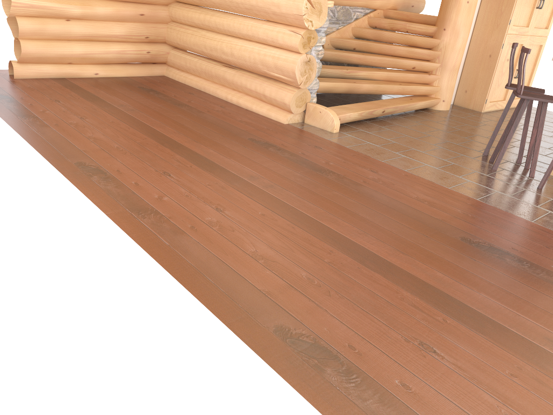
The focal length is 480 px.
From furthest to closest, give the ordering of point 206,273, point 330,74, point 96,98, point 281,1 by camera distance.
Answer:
point 330,74 > point 96,98 > point 281,1 > point 206,273

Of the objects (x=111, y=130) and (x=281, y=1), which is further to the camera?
(x=281, y=1)

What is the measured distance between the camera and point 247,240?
330 cm

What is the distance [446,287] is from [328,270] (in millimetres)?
761

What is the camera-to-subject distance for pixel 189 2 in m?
7.35

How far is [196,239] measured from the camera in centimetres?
323

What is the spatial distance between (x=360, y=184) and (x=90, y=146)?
2.62 meters

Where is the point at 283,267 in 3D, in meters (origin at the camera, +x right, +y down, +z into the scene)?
(0.04, 0.38, 3.04)

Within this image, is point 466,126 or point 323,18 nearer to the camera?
point 323,18

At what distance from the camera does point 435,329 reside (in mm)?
2631

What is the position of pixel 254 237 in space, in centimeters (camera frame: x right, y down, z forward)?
(-16, 21, 334)

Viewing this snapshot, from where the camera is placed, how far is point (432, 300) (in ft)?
9.47

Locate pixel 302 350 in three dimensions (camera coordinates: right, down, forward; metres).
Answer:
(0.13, 0.70, 2.36)

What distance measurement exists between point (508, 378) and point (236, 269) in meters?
1.57

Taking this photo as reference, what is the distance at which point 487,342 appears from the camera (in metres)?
2.59

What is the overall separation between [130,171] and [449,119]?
17.8 feet

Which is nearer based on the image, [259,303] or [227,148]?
[259,303]

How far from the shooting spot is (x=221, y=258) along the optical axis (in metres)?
3.04

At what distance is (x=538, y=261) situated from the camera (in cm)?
351

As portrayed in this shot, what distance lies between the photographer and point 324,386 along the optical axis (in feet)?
7.08

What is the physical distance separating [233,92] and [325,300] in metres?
4.82

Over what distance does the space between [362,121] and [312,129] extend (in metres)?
1.05

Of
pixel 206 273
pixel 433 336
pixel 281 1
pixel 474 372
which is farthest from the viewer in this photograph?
pixel 281 1
